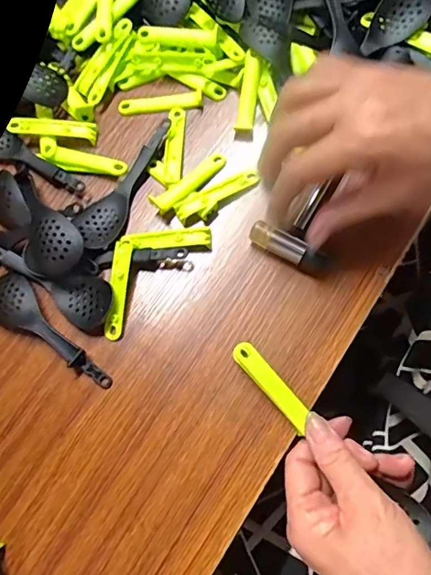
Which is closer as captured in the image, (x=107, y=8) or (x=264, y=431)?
(x=264, y=431)

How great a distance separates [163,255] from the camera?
0.352m

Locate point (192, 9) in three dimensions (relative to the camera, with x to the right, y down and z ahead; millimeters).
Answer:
(-20, -251, 404)

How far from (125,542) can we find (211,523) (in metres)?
0.061

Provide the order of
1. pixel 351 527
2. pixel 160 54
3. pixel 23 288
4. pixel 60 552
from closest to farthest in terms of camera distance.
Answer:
pixel 351 527 < pixel 60 552 < pixel 23 288 < pixel 160 54

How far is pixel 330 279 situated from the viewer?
34.3 cm

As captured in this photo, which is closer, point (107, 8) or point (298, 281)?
point (298, 281)

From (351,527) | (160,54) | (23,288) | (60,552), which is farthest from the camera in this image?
(160,54)

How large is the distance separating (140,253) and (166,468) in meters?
0.162

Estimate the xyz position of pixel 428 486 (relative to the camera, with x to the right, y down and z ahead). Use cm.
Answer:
(15.9, 14.8, 33.3)

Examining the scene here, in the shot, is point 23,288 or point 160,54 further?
point 160,54

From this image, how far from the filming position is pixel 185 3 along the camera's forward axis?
396 mm

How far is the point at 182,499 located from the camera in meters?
0.309

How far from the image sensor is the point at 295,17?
16.12 inches

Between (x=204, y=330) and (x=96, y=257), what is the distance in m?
0.105

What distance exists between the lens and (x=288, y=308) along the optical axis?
13.48 inches

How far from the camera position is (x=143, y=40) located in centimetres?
40.5

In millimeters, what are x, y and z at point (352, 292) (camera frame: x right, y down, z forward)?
(105, 4, 341)

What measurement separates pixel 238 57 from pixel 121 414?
1.032 feet

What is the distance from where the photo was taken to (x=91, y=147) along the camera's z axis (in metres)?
0.399

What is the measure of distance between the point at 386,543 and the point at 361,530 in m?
0.015

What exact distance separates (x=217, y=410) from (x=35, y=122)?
290 mm

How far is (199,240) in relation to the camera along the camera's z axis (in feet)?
1.161
